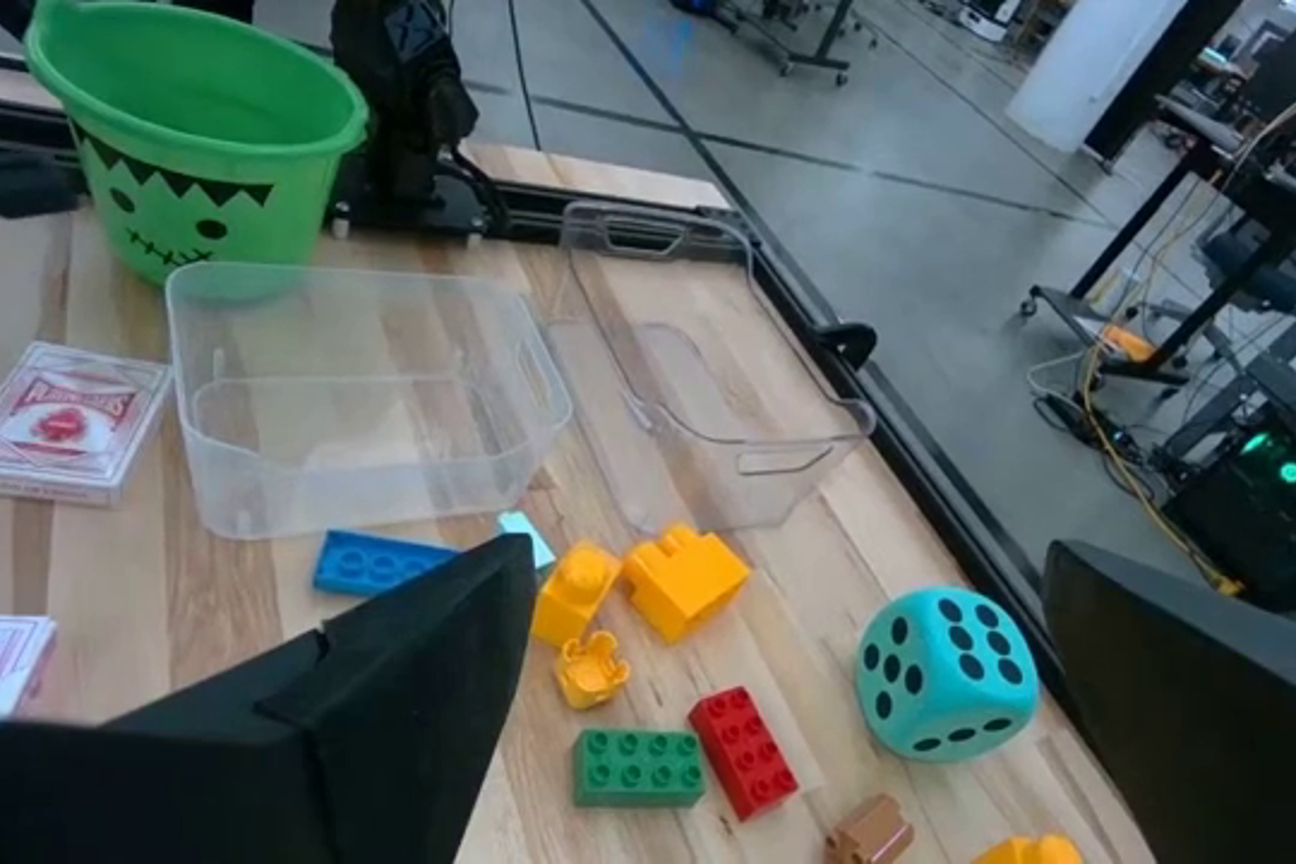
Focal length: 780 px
[request] If the blue brick at x=366, y=562 were turned to face toward the cyan die at x=946, y=680, which way would it face in the image, right or left?
[reply] right
[request] Would the cyan die at x=946, y=680 have to move rightward in the picture to reach its centre?
[reply] no
